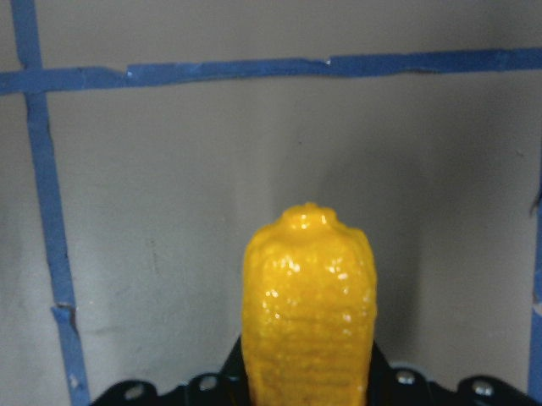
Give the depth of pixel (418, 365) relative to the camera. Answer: 20.1 cm
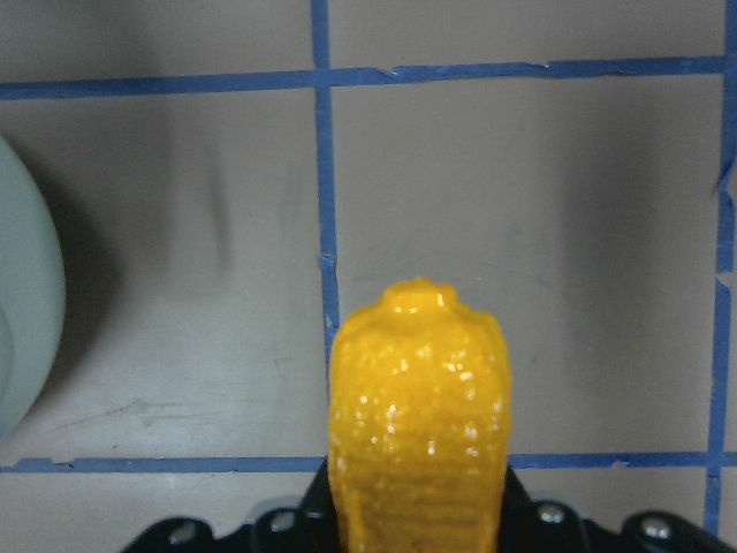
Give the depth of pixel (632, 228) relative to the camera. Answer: 31.6 cm
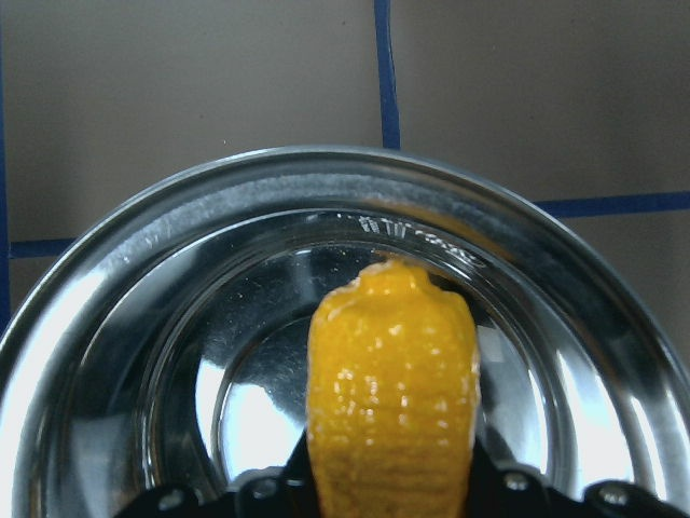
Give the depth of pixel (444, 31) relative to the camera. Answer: 28.8 cm
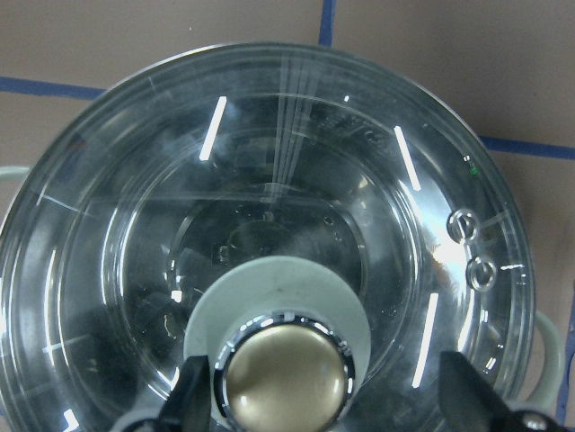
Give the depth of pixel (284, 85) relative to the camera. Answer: 19.3 cm
